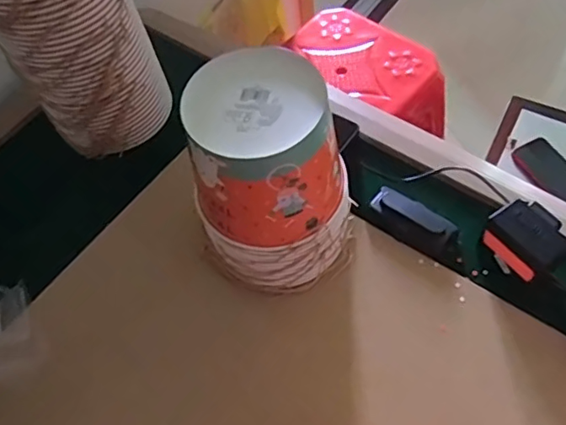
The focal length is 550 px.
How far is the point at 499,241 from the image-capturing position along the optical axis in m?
0.587

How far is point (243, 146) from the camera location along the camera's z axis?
46.3 centimetres

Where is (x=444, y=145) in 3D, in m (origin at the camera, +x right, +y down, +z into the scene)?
(0.208, -0.086, 0.703)

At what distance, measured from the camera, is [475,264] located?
24.73 inches

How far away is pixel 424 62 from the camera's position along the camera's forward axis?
39.60 inches

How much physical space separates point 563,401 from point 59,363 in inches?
20.50

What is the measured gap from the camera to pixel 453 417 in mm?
552

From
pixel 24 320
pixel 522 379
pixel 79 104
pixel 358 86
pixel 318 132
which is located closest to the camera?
pixel 318 132

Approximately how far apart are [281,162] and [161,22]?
1.787 feet

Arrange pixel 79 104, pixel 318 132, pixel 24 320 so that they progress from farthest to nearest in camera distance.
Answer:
1. pixel 79 104
2. pixel 24 320
3. pixel 318 132

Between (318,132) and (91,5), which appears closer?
(318,132)

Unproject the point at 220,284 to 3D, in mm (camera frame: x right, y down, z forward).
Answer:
(-74, 84, 641)

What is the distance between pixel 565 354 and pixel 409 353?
15.4cm

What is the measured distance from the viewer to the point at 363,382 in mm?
577

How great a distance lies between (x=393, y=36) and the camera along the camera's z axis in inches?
40.77

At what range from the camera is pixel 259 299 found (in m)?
0.636

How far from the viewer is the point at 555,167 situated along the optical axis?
1044 millimetres

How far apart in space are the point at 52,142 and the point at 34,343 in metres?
0.365

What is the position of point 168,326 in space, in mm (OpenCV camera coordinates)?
(-133, 132, 630)

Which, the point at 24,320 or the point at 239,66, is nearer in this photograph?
the point at 239,66

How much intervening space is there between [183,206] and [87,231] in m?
0.303

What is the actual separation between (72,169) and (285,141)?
52.6cm
